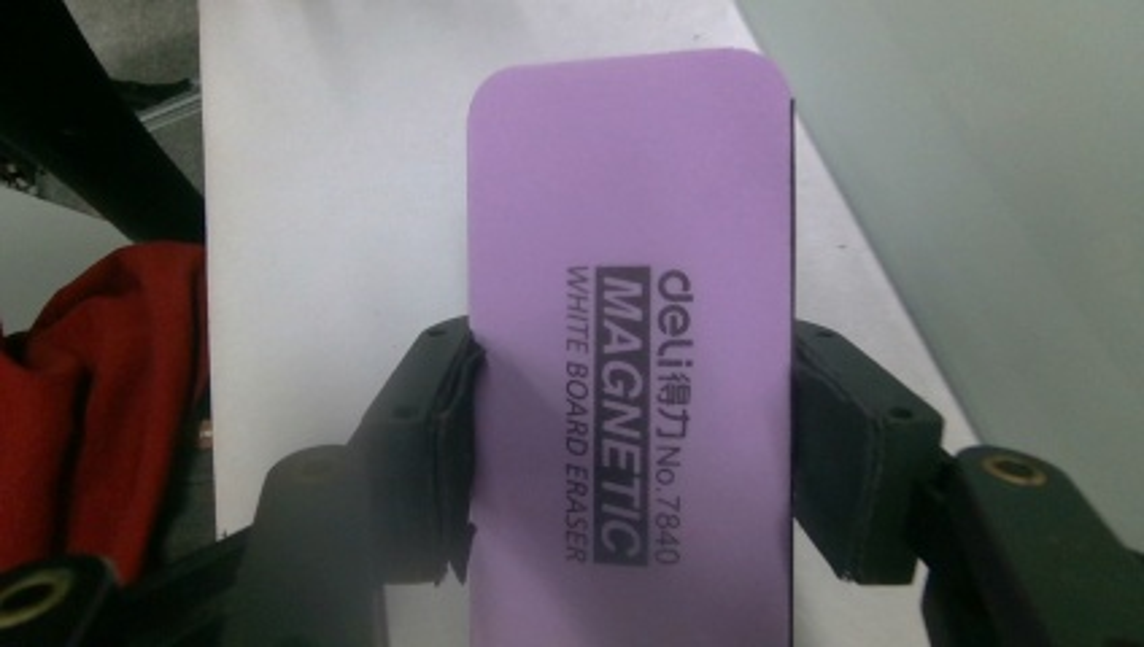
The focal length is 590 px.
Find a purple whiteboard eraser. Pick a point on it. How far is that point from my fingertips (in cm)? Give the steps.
Where the fingertips would meet: at (617, 357), depth ≈ 11.2 cm
Purple whiteboard eraser: at (630, 149), depth ≈ 8.7 cm
Ahead = object depth - fingertip depth = 8.7 - 11.2 = -2.5 cm
Right of the fingertips ≈ 0.0 cm
Down from the fingertips ≈ -3.2 cm
Distance = √(ahead² + right² + down²) = √((-2.5)² + 0.0² + (-3.2)²) = 4.1 cm
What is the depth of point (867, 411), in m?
0.07
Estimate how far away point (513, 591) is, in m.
0.09
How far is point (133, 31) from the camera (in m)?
1.26
